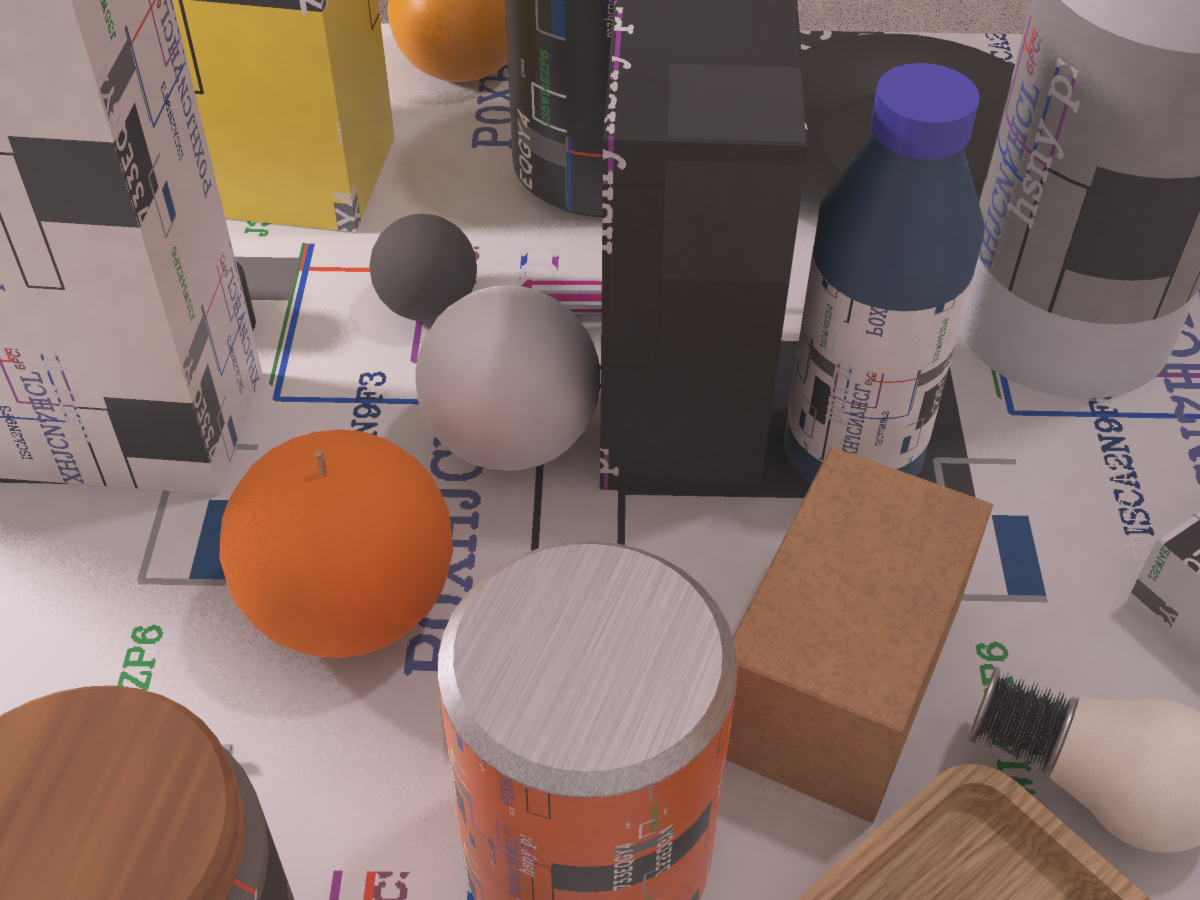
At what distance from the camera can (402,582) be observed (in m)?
0.444

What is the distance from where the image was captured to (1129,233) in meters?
0.500

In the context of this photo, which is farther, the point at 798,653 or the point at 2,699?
the point at 2,699

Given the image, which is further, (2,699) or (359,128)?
(359,128)

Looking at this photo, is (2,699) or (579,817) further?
(2,699)

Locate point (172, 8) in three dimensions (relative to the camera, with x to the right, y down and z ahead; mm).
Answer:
(-132, -137, 446)

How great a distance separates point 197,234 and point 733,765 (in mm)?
248

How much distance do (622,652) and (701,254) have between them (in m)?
0.144

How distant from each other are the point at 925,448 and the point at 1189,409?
0.116 meters

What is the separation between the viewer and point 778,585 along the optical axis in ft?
1.421

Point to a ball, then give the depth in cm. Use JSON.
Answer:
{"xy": [507, 378], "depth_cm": 48.7}

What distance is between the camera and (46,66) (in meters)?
0.391

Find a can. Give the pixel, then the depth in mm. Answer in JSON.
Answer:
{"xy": [587, 725], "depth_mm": 339}

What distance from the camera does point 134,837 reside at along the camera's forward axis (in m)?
0.310

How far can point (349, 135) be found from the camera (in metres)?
0.597

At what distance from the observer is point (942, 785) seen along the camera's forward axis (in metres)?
0.434

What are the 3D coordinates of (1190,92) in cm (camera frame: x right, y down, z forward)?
(18.7, -11.3, 45.6)

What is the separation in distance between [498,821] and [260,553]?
0.127 meters

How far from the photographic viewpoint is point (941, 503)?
455mm
